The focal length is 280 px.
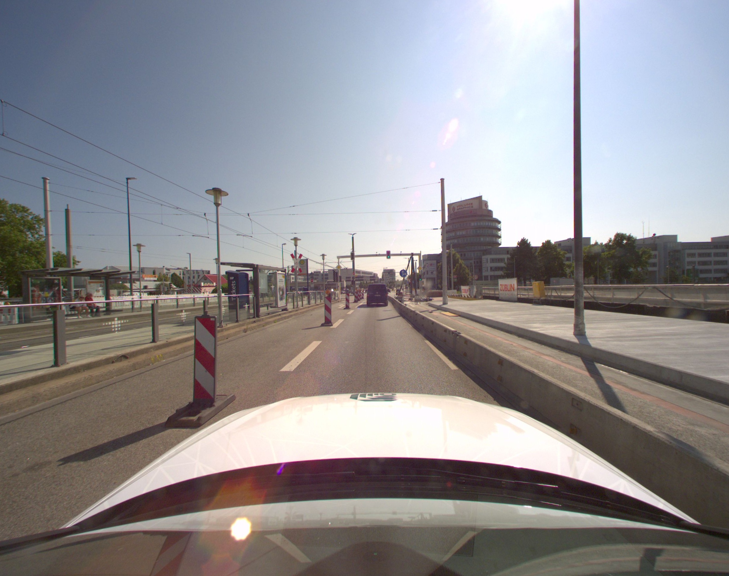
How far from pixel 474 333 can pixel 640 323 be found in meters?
4.90

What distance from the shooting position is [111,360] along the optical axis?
5406 mm

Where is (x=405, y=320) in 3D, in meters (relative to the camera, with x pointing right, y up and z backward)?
(1.89, -1.48, -13.02)

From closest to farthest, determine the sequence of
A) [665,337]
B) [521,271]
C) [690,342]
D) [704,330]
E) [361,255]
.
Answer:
[690,342] < [665,337] < [704,330] < [361,255] < [521,271]

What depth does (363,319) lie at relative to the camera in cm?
1405

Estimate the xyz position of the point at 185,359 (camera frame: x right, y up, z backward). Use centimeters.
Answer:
(-393, -154, -630)

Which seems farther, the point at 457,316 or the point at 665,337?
the point at 457,316

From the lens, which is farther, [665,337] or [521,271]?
[521,271]

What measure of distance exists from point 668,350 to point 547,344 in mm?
2399

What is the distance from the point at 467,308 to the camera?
1682cm

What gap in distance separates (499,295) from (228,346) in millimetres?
22896

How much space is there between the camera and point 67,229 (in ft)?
97.1

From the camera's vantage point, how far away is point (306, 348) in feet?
23.8

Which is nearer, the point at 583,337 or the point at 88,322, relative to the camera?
the point at 583,337

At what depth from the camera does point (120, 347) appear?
6119 millimetres

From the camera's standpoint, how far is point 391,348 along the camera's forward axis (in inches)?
277

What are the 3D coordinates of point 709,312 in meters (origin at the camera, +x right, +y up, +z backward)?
(11.06, -0.76, -8.89)

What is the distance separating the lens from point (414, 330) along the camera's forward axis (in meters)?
9.91

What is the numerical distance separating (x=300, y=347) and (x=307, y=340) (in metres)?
1.13

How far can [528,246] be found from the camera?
75893 mm

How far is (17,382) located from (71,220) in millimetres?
37228

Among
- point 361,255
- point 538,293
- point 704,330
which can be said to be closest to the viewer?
point 704,330

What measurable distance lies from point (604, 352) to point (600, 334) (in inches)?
74.6
